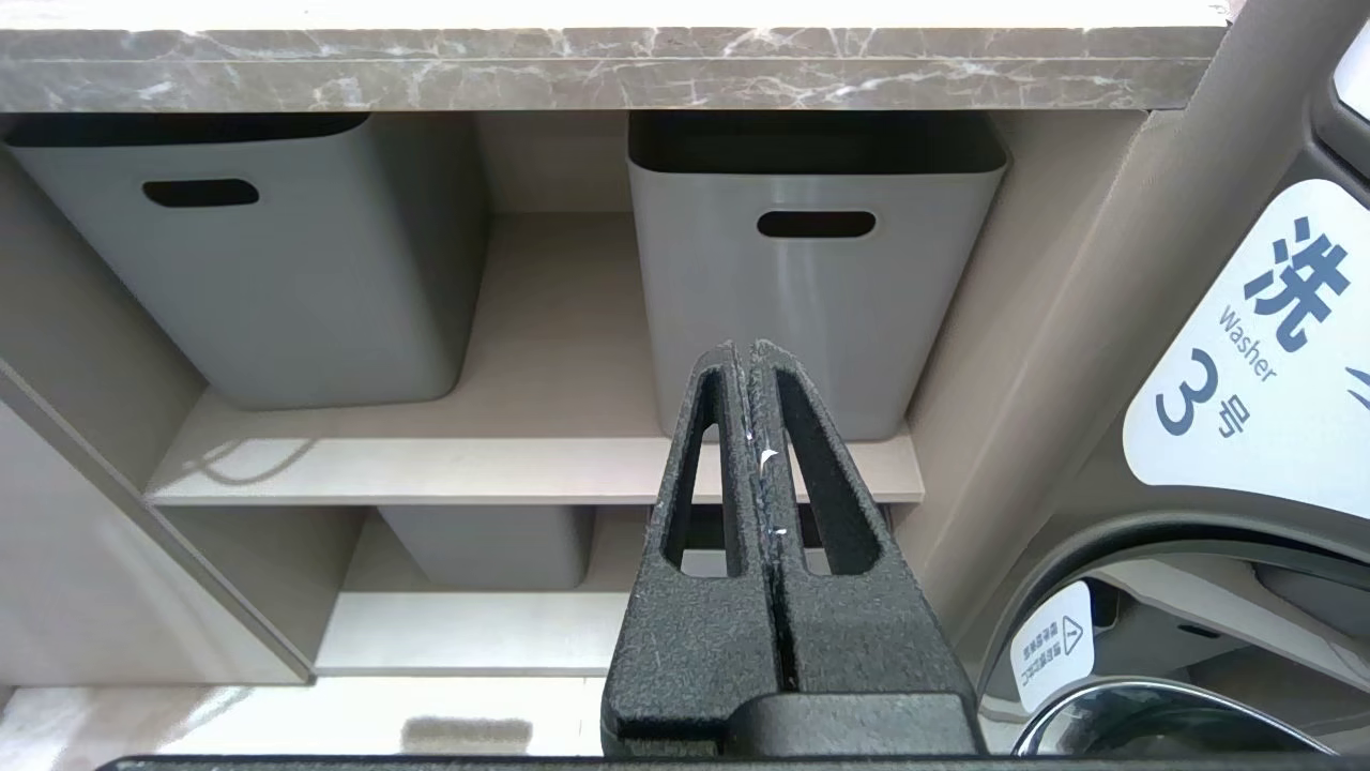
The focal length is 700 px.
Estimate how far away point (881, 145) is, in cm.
53.7
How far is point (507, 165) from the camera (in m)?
0.89
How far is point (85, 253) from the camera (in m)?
0.57
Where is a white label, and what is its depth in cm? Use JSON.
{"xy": [1053, 640], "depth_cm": 39.5}
